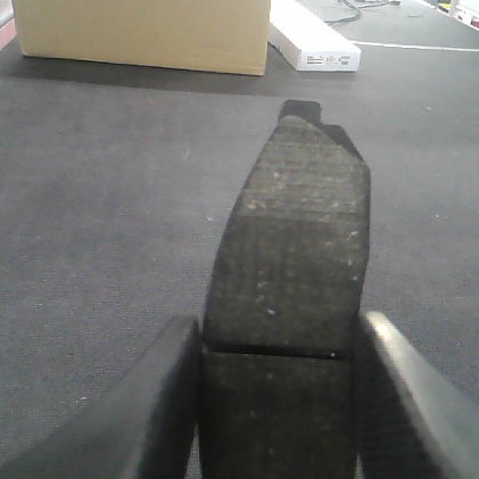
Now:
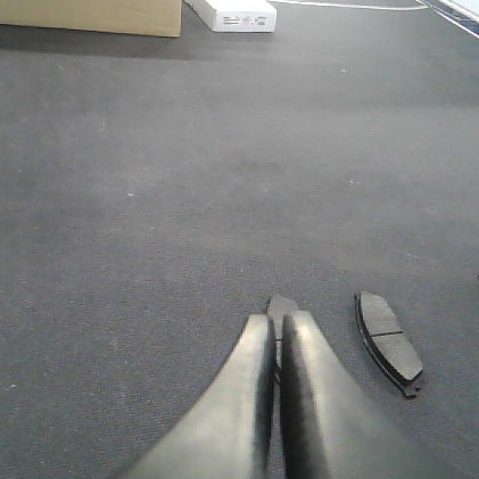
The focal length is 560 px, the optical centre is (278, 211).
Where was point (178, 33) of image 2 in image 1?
[262, 72]
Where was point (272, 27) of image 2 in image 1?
[355, 67]
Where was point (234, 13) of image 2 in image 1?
[318, 52]
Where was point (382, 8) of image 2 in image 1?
[470, 50]
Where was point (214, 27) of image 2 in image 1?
[298, 67]
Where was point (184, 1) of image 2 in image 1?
[270, 43]
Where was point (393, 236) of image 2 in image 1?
out of view
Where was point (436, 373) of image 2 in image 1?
out of view
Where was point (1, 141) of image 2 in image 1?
[91, 165]
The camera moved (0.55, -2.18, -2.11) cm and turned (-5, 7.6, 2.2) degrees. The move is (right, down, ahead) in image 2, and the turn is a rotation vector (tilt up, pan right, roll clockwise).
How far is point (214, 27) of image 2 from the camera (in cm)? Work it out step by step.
Match in image 1: (298, 67)
Lens distortion: small
Corrected for the turn = (298, 67) rotated by (5, -7.6, -2.2) degrees = (216, 13)
Parallax in y = 13 - 27 = -14 px
Pixels from centre = 13 - 211 = -198 px
Depth = (focal length × move down - pixels from centre × move ahead) / parallax = (560 × (-2.18) - (-198) × (-2.11)) / (-14) = (-1220.8 - 417.78) / (-14) = -1638.58 / (-14) = 117.0 cm
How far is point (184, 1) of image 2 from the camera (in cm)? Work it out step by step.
Match in image 1: (270, 43)
Lens distortion: small
Corrected for the turn = (270, 43) rotated by (5, -7.6, -2.2) degrees = (186, -12)
Parallax in y = -12 - 1 = -13 px
Pixels from centre = -12 - 211 = -223 px
Depth = (focal length × move down - pixels from centre × move ahead) / parallax = (560 × (-2.18) - (-223) × (-2.11)) / (-13) = (-1220.8 - 470.53) / (-13) = -1691.33 / (-13) = 130.1 cm
